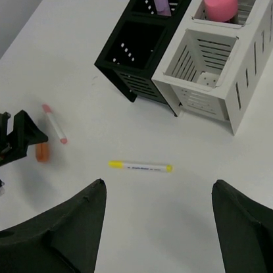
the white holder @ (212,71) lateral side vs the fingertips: Right.
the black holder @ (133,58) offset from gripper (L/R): Left by 5 centimetres.
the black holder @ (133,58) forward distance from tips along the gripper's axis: 33 centimetres.
